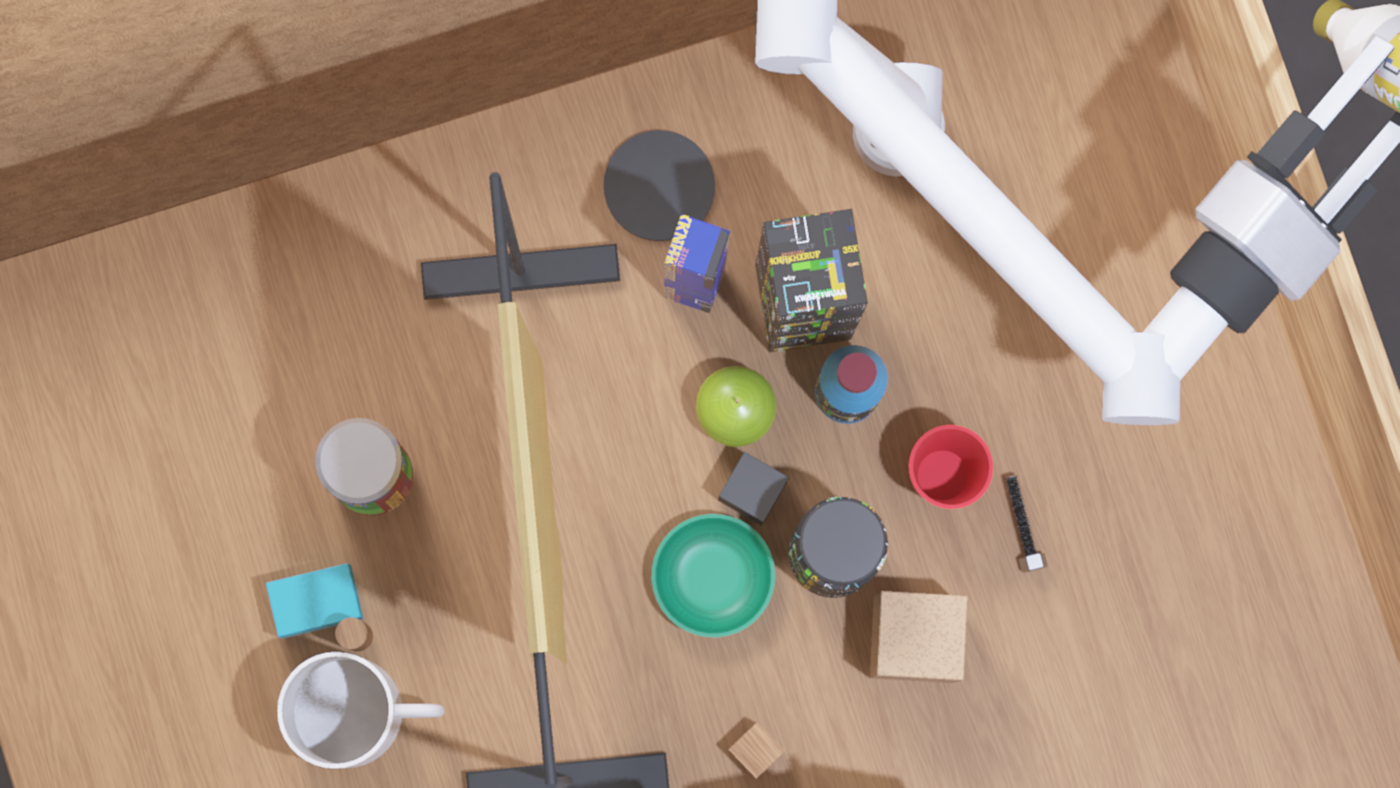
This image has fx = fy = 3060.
The box seen at <918, 637> sits 2.37 meters from the camera.
The bowl seen at <713, 575> appears at a camera distance of 2.46 meters.
The distance of the bowl seen at <713, 575> from the block seen at <314, 600> is about 0.32 meters.
The spot at pixel <663, 607> appears at a camera distance of 2.43 meters.
Taking depth into account, the box seen at <918, 637> and the cylinder seen at <354, 634> are 0.44 meters apart.
The spot at pixel <714, 195> has a depth from the camera of 2.50 meters.
